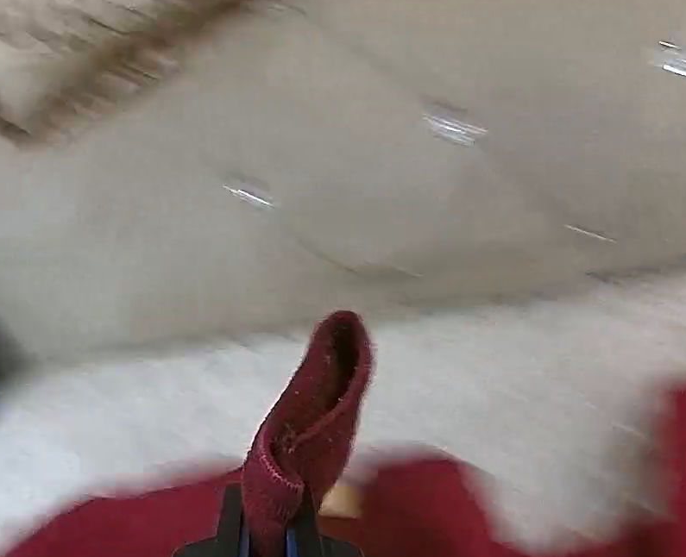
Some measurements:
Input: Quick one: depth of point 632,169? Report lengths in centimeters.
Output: Somewhere near 31.6 centimeters.
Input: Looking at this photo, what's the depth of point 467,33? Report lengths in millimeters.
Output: Depth: 303 millimeters.
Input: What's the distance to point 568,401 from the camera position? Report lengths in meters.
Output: That's 0.288 meters.
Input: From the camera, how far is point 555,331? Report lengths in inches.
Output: It's 13.3 inches away.
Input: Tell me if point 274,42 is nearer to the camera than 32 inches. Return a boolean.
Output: True
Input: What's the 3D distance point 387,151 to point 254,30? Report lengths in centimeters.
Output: My estimate is 12.6 centimeters.
